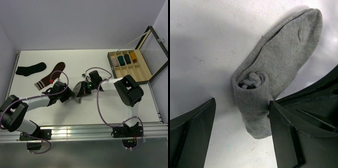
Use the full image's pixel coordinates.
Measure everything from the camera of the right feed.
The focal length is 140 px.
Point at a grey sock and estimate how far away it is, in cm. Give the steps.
Pixel: (283, 60)
Opposite edges: (243, 121), (299, 12)
Size in pixels = √((299 − 243)² + (121 − 12)²) = 123 px
Physical size ≈ 15.5 cm
Distance from the camera = focal length × physical size ÷ size in pixels = 140 × 15.5 ÷ 123 = 17.6 cm
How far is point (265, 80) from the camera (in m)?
0.152
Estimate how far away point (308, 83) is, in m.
0.263
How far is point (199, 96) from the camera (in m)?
0.141
